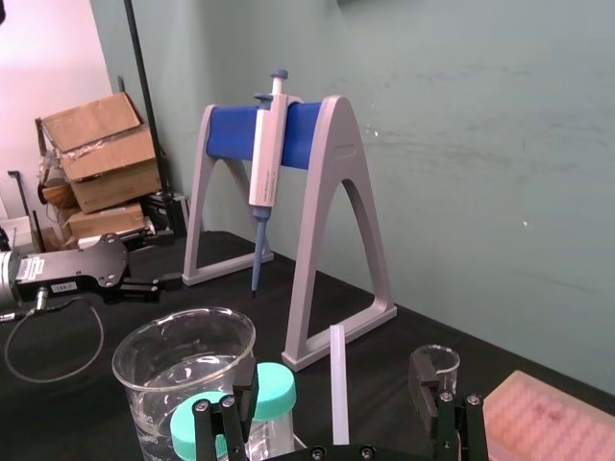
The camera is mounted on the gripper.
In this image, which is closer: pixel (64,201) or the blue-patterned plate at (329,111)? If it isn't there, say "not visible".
not visible
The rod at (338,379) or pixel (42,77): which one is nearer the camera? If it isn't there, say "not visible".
Pretty sure it's the rod at (338,379).
